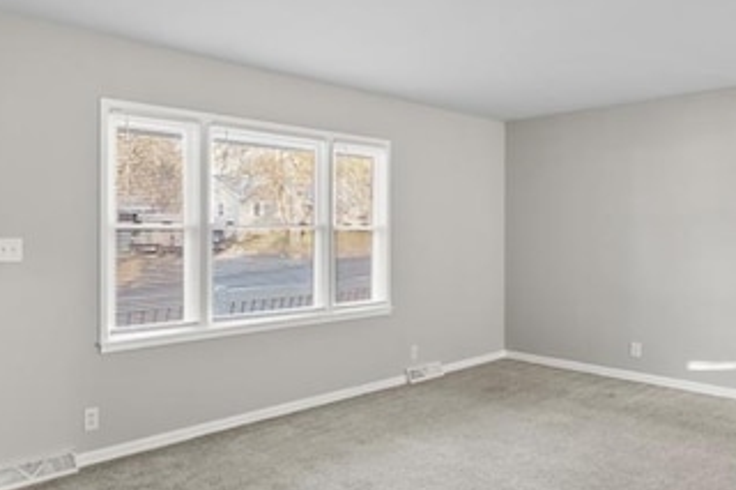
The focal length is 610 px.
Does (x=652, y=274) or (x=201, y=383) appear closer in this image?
(x=201, y=383)

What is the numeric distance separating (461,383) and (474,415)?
910 millimetres

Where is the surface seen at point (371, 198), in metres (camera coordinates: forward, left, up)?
(5.41, -0.01, 0.40)

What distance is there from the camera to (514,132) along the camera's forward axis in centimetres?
666

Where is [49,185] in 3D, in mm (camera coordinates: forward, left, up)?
(3327, 1809, 335)

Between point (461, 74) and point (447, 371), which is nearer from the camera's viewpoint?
point (461, 74)

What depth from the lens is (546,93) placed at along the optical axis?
537cm

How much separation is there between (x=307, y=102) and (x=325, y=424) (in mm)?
2400

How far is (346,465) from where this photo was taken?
3620 mm

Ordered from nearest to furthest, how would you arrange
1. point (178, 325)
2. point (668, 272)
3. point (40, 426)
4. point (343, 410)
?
point (40, 426) < point (178, 325) < point (343, 410) < point (668, 272)

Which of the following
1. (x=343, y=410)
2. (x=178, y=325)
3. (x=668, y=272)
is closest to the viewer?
(x=178, y=325)

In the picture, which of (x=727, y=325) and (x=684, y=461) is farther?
(x=727, y=325)

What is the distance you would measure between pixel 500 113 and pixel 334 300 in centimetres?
264

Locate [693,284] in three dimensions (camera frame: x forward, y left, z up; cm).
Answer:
(553, -275, -34)

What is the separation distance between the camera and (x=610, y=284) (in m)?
6.00

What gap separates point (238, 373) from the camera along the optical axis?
14.0 ft

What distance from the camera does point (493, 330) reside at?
6616 millimetres

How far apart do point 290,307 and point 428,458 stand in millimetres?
1579

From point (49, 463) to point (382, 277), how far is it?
302 cm

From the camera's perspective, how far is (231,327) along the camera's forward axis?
4.17 metres

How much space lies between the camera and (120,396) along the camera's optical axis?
3.62 m

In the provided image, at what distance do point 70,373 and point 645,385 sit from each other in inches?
187

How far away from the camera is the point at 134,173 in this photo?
376cm
